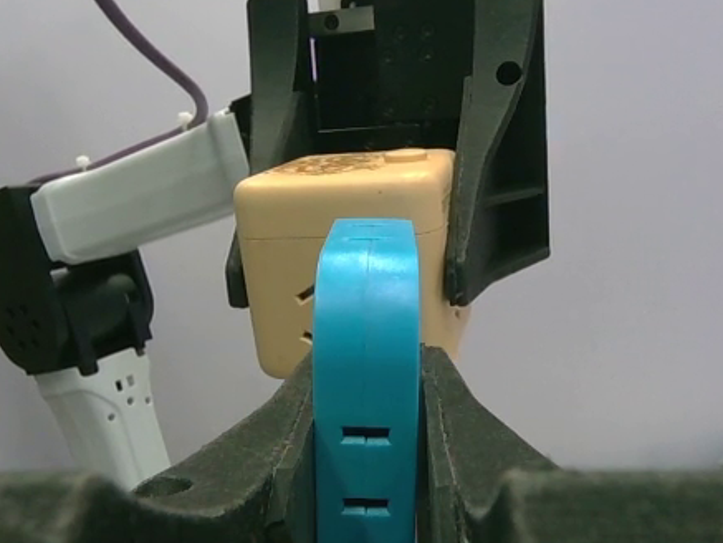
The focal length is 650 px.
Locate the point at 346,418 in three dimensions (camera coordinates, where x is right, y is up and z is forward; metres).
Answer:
(-0.002, -0.024, 0.106)

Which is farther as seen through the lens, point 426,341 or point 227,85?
point 227,85

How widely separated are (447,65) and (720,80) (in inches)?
28.88

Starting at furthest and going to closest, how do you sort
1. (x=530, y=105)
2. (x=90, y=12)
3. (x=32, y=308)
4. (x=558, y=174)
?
(x=558, y=174)
(x=90, y=12)
(x=32, y=308)
(x=530, y=105)

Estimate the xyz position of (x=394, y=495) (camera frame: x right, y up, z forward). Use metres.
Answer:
(0.006, -0.037, 0.108)

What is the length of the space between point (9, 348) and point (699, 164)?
78.8cm

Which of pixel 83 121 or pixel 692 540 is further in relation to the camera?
pixel 83 121

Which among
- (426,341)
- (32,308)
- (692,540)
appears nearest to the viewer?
(692,540)

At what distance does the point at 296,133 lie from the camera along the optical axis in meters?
0.226

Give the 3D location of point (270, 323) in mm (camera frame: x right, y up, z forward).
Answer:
(-24, -14, 177)

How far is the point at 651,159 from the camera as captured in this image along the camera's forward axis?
80.3cm

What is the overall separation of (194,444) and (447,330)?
0.682m

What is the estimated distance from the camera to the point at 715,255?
826 mm

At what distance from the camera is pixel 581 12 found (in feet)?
2.537

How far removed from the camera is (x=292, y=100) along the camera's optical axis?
0.222m

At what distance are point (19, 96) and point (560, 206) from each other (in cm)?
63.4

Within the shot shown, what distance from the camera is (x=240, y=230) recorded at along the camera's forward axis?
17.2 cm

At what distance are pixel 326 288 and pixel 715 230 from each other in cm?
86.1

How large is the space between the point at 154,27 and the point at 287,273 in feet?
2.162

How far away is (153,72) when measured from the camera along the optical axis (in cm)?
74.0

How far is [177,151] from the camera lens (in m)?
0.390

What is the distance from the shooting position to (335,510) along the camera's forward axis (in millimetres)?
109

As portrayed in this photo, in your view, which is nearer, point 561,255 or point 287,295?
point 287,295
